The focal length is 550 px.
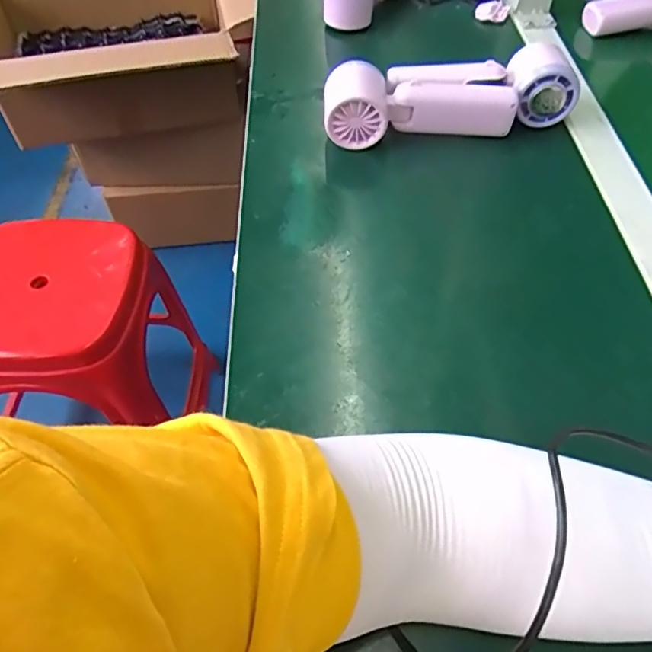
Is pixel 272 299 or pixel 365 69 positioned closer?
pixel 272 299

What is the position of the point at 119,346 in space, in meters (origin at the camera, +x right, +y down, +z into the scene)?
(-0.299, 0.030, 0.801)

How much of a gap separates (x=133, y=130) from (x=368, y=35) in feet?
2.190

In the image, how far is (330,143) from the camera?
1.651 ft

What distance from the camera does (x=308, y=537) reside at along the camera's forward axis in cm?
19.4

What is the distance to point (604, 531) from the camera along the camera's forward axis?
0.237 m

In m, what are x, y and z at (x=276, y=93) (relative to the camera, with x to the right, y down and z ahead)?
(-0.050, -0.235, 0.560)

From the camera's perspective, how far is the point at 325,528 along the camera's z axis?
0.657 feet

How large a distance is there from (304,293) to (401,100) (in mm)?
208

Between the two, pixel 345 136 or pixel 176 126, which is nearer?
pixel 345 136

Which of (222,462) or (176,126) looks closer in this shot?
(222,462)

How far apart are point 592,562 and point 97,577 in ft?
0.651

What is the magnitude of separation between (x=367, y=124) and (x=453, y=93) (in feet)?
0.256

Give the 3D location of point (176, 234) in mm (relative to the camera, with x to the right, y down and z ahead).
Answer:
(-384, -235, 1423)

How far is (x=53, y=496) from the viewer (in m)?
0.146

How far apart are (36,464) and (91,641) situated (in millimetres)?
47

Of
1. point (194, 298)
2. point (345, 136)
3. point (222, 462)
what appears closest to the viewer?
point (222, 462)

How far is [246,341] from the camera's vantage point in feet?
1.241

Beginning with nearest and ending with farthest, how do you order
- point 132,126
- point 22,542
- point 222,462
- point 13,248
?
point 22,542, point 222,462, point 13,248, point 132,126

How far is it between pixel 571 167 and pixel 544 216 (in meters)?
0.071

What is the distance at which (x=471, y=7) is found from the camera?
0.659 meters

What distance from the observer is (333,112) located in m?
0.469

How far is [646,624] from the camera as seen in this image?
0.244 meters
